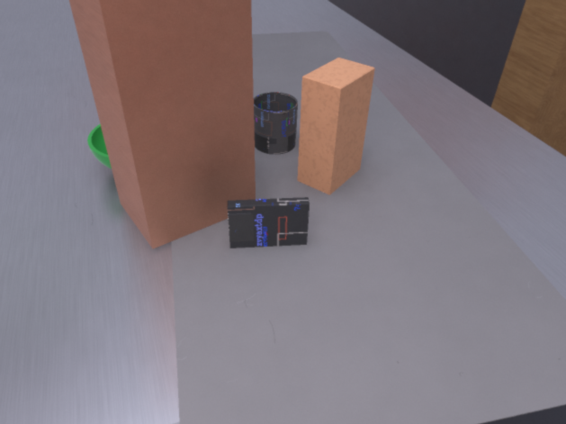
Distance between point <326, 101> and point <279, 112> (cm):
8.3
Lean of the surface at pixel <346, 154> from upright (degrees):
0
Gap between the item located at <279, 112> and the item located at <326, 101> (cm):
3.7
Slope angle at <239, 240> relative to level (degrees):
90
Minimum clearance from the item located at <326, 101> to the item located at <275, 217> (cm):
6.3
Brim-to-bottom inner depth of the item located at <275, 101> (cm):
3.9
